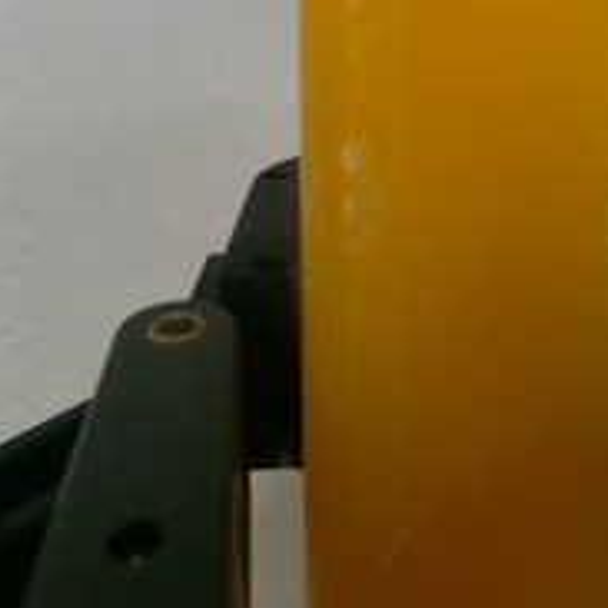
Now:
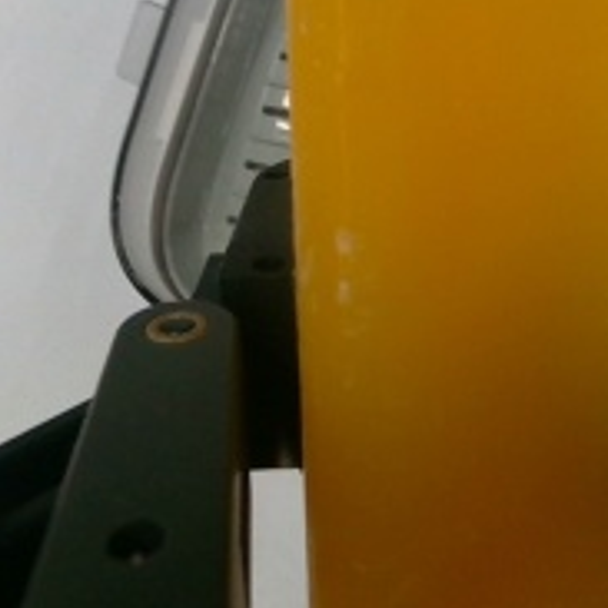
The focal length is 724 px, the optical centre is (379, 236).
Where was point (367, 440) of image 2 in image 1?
moved
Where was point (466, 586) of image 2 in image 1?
moved
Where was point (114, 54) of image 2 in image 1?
out of view
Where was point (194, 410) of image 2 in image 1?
on the gripper
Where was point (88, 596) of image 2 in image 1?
on the gripper
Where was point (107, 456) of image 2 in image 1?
on the gripper
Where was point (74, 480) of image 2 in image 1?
on the gripper
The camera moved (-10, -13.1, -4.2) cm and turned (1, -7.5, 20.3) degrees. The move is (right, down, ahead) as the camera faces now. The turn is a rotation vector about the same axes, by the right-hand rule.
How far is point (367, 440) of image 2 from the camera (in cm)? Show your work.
Same point in image 1: it moved, so can't triangulate
Depth: about 7.3 cm
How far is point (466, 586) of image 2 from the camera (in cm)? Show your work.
Same point in image 1: it moved, so can't triangulate
Depth: about 7.5 cm
